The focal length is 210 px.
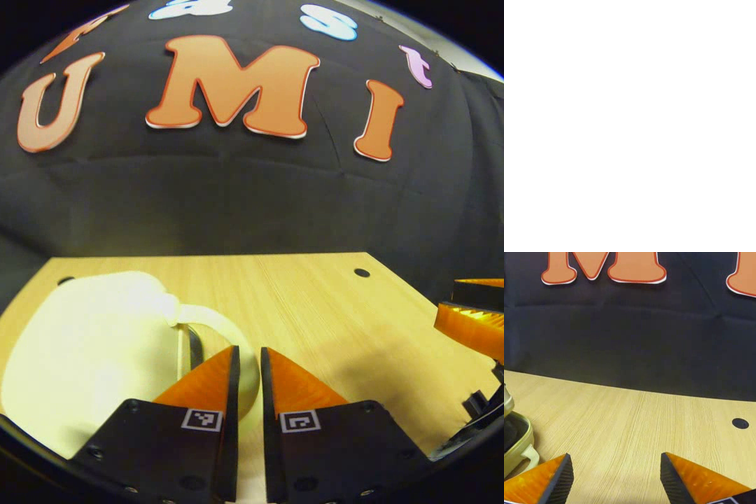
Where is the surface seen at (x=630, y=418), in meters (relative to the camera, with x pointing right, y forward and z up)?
(0.001, 0.542, -0.124)

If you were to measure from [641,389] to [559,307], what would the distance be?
39.5 cm

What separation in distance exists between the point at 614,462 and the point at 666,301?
0.453m

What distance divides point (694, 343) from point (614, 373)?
272mm

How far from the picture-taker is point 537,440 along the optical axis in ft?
1.444

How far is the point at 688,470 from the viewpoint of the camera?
0.119 meters

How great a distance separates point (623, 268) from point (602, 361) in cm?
32.6

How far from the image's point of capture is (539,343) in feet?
2.135

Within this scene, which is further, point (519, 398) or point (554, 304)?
point (519, 398)

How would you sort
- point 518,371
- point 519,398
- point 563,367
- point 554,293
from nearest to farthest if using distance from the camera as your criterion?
point 554,293
point 519,398
point 563,367
point 518,371

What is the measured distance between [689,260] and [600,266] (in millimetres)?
230

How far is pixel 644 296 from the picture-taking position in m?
0.488

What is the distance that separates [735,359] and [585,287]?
485mm

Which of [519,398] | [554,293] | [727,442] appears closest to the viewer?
[727,442]

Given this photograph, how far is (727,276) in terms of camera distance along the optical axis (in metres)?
0.404

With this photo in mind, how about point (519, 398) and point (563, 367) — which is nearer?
point (519, 398)

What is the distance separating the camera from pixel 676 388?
0.634m

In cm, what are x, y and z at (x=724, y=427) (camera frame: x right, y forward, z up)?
(25.9, 49.5, -15.4)

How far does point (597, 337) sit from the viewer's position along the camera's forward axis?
59.1 cm

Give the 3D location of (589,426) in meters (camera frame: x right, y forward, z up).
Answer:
(-0.104, 0.505, -0.143)

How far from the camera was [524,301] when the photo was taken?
56.5cm

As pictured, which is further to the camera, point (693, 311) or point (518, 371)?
point (518, 371)

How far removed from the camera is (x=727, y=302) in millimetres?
446
